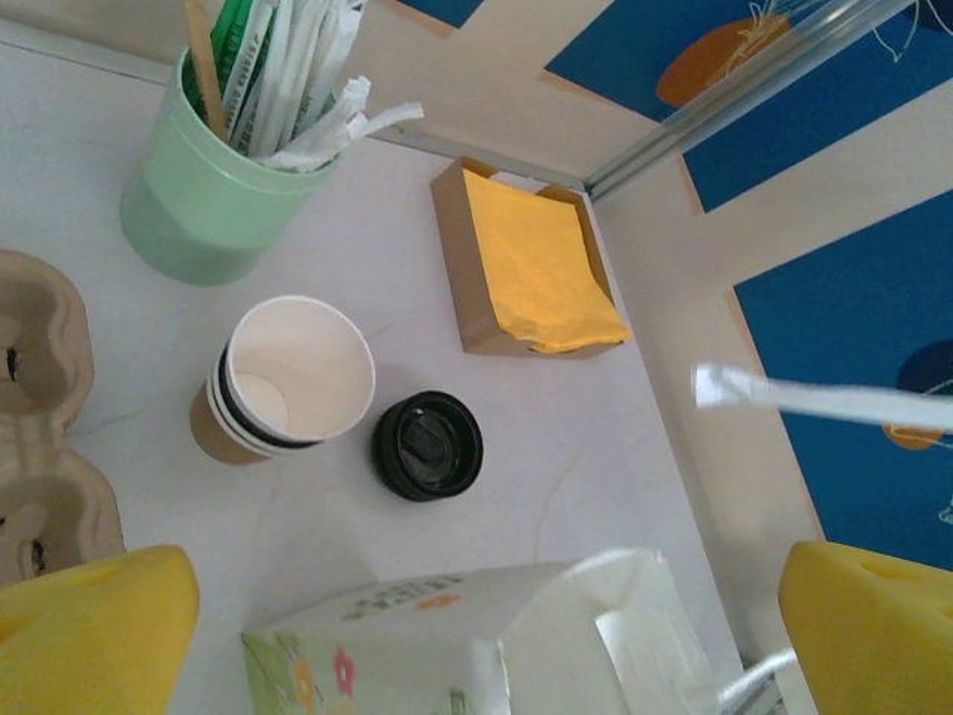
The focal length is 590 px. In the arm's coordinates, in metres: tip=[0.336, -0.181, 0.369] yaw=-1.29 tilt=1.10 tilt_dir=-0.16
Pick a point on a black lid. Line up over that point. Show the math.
Black lid: pixel (428, 443)
Going straight down, the gripper lands at: (92, 643)
Error right in the image ~ 0.202 m
Error up in the image ~ 0.157 m
Image right, in the arm's axes = (cos(yaw), sin(yaw)) = (cos(-1.29), sin(-1.29)) = (0.277, -0.961)
Image up, in the arm's axes = (-sin(yaw), cos(yaw)) = (0.961, 0.277)
Move = error right * image right + error up * image up = 0.202 * (0.277, -0.961) + 0.157 * (0.961, 0.277) = (0.207, -0.151) m
New position = tip + move = (0.336, -0.181) + (0.207, -0.151) = (0.543, -0.332) m
Length of the move = sqrt(0.207**2 + (-0.151)**2) = 0.256 m
Lined up before the move (within 0.02 m)? 0.256 >= 0.02, so no
